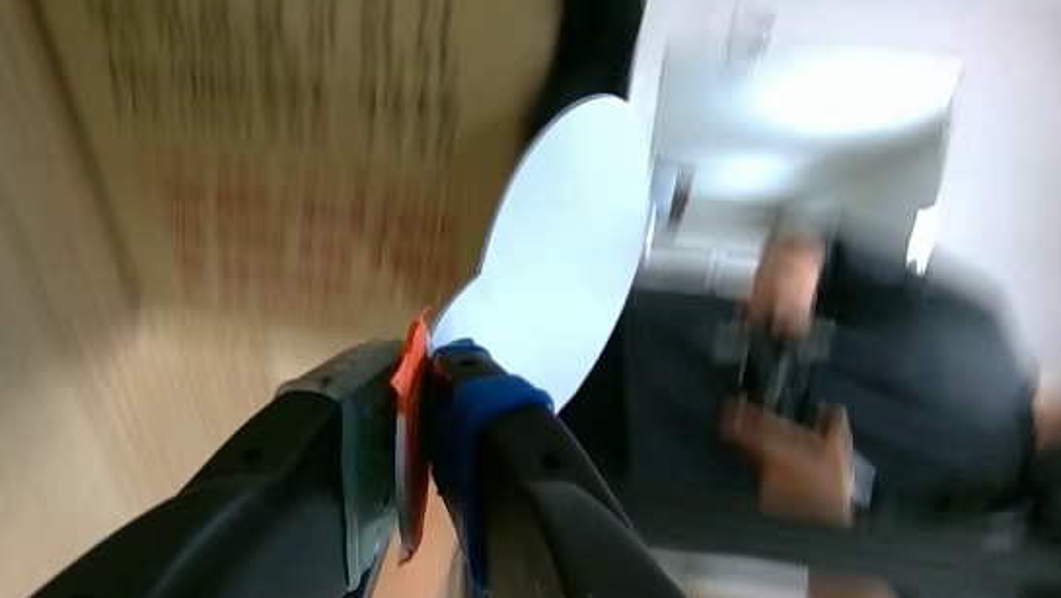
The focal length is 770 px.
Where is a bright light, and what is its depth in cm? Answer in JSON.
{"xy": [830, 92], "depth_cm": 271.4}
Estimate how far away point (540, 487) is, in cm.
7.9
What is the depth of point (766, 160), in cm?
300.4
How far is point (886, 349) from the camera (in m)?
0.989
